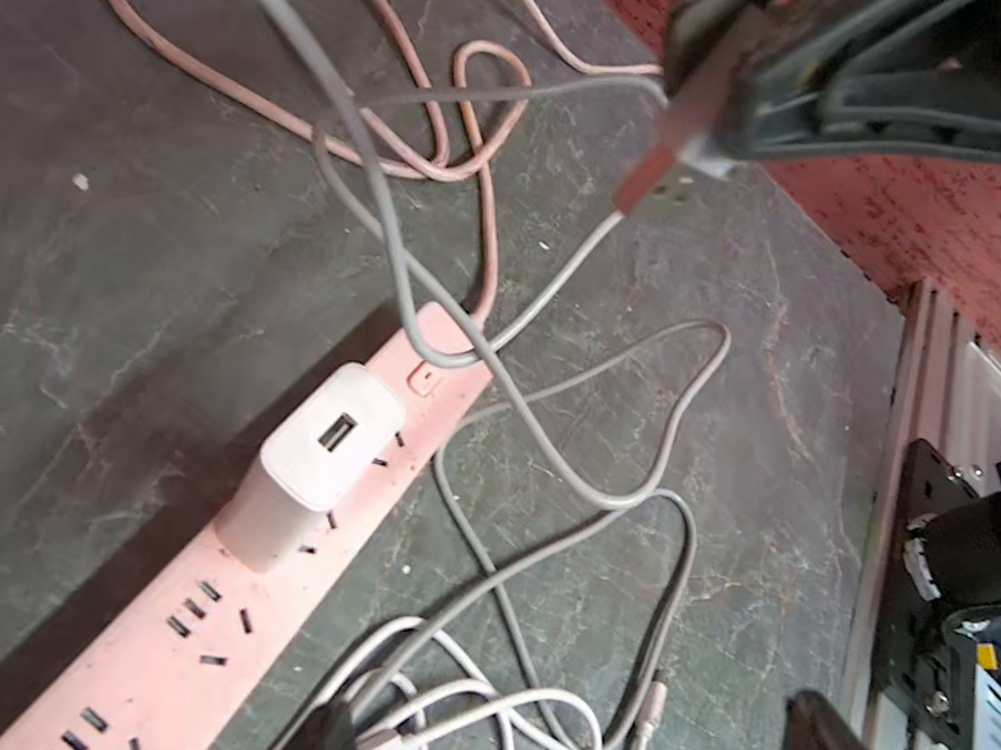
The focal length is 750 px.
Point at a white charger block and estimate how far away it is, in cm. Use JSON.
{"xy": [343, 428], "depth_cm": 22.6}
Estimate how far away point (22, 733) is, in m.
0.198
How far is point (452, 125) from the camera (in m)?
0.457
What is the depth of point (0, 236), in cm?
28.3
